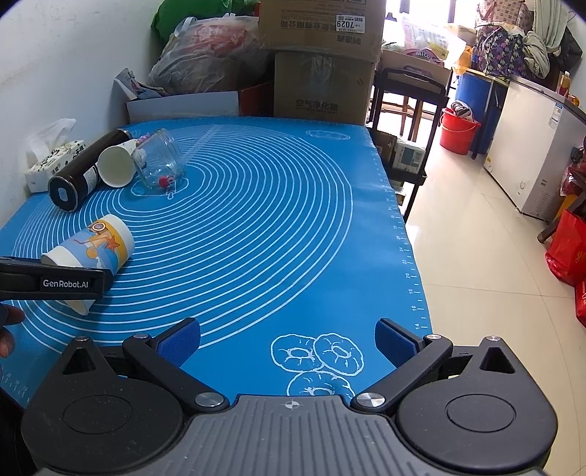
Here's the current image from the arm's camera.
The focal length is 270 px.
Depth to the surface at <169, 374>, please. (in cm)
From the lens, the surface at <169, 374> is about 6.6 cm away.
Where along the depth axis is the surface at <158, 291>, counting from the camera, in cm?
From the lens, the surface at <158, 291> is about 22.9 cm away.
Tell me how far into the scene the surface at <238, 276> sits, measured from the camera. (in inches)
The camera is separated from the surface at <238, 276> by 9.7 in.
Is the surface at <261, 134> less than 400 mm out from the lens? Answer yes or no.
no
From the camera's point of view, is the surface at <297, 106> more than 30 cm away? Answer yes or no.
yes
